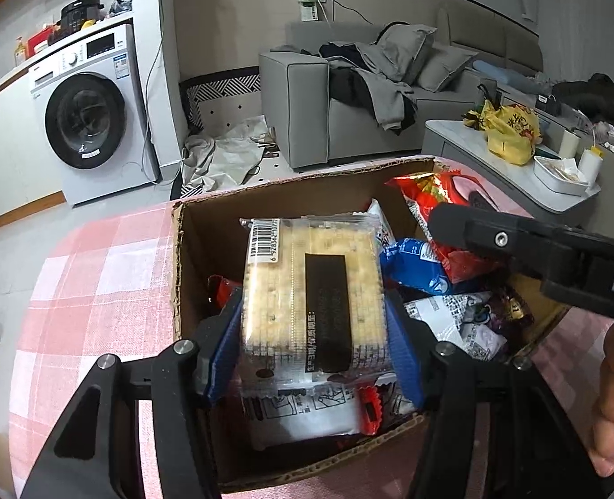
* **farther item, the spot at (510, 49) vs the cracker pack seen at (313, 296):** the spot at (510, 49)
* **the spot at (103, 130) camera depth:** 4 ft
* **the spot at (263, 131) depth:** 6 ft
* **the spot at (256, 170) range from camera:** 5 ft
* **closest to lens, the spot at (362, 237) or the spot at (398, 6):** the spot at (362, 237)
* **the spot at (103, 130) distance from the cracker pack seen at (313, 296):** 6 ft
